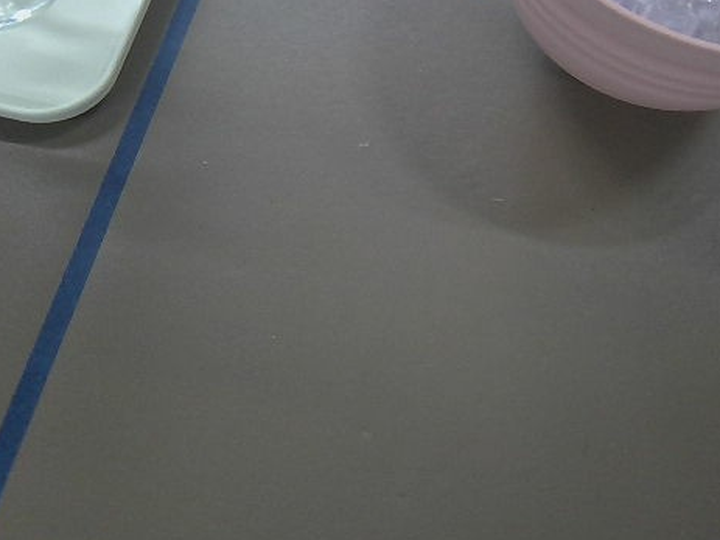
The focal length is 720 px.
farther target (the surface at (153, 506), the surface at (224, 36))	the surface at (224, 36)
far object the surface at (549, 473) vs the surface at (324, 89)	the surface at (324, 89)
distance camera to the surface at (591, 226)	34.8 centimeters
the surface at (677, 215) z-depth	35.4 centimeters
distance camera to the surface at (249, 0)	38.4 centimeters
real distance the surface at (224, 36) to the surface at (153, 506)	22.8 centimeters
